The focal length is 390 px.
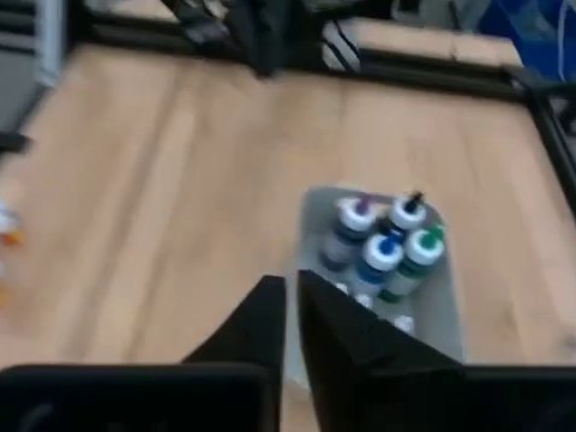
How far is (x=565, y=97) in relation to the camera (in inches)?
24.87

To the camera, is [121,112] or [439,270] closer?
[439,270]

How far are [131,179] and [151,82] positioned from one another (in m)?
0.19

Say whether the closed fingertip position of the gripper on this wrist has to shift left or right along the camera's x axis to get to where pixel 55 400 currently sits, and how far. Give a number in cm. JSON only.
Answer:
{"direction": "left", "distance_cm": 2.2}

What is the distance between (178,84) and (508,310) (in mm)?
517

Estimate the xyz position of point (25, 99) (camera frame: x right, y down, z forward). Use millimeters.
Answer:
(-371, -166, 513)

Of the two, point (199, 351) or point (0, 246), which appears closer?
point (199, 351)

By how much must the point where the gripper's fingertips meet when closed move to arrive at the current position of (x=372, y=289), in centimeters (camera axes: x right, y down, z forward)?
(7.7, 4.9, 25.8)

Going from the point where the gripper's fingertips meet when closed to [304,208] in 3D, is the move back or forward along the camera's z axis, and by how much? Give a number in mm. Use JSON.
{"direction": "forward", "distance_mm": 290}

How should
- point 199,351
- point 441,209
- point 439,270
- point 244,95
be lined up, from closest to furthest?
point 199,351 < point 439,270 < point 441,209 < point 244,95

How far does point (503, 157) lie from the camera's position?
56.9 cm

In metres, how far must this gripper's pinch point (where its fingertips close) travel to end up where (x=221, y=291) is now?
0.30

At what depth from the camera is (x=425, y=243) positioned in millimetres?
340

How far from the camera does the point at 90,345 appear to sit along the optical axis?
0.34m

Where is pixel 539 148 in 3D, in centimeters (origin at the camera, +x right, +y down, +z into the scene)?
(36.0, -9.8, 59.0)

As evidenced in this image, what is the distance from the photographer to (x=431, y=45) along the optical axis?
0.70 metres

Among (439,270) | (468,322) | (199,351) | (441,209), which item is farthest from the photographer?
(441,209)

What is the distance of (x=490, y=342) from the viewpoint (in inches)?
15.99

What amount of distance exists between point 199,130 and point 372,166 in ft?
0.78

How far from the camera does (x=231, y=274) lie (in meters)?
0.41

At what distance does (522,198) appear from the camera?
528mm

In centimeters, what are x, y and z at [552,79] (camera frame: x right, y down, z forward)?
(40.5, -21.0, 63.2)

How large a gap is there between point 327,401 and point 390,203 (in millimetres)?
333

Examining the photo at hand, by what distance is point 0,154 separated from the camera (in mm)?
454

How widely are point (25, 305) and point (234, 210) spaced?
0.777ft

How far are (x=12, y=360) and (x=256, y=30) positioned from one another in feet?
1.24

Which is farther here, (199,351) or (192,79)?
(192,79)
